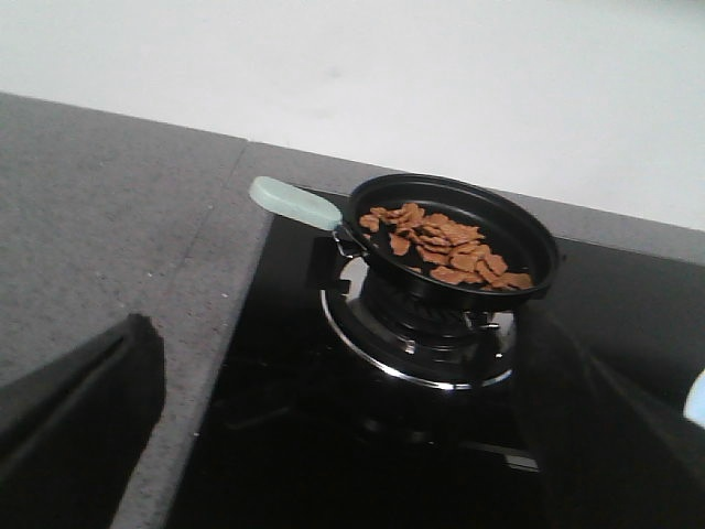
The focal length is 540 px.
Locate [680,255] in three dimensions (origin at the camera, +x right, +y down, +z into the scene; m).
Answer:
(0.388, 0.018, 0.647)

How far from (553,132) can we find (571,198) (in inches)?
3.92

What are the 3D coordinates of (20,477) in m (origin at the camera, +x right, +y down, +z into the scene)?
(-0.039, 0.028, 0.064)

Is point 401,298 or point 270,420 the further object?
point 401,298

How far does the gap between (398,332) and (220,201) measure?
9.49 inches

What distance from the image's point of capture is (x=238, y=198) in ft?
1.812

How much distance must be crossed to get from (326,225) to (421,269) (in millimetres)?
85

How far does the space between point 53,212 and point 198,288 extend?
15.8 cm

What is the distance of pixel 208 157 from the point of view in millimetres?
615

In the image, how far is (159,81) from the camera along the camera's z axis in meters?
0.637

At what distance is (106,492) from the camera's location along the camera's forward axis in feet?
0.270

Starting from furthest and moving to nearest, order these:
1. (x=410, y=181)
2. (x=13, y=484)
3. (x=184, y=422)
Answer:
(x=410, y=181) > (x=184, y=422) > (x=13, y=484)

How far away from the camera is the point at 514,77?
61.5 centimetres

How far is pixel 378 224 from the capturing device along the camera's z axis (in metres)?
0.433

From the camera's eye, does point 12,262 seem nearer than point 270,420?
No

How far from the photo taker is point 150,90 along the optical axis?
64.4 cm

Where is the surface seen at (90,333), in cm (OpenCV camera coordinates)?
(-18.0, 6.4, 37.3)

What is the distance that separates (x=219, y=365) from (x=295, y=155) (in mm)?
347

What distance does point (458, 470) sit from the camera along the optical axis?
339 millimetres

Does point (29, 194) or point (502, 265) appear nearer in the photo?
point (502, 265)

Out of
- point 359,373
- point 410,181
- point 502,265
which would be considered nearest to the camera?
point 359,373

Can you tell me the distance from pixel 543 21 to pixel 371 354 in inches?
16.31

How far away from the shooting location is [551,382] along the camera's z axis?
0.306 ft
